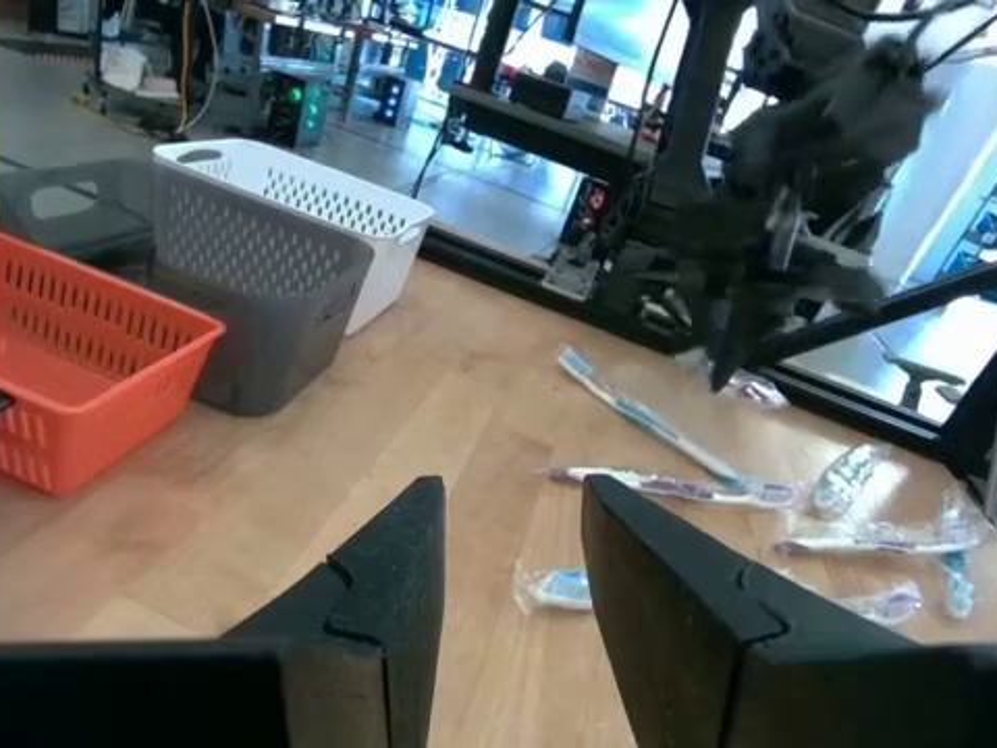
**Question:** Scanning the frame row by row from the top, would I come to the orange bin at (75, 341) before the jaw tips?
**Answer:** Yes.

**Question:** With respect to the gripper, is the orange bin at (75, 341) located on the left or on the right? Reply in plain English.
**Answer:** Compared with the jaws, the orange bin at (75, 341) is off to the left.

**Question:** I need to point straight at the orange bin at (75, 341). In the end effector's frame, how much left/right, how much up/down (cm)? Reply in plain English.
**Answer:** The alignment correction needed for the orange bin at (75, 341) in the gripper's frame is 21.5 cm left and 5.0 cm down.

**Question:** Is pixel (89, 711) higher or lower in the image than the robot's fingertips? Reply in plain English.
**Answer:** In the image, pixel (89, 711) appears lower than the robot's fingertips.

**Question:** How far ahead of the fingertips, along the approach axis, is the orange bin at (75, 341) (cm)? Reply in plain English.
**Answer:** The approach-axis offset between the TCP and the orange bin at (75, 341) is 25.5 cm.

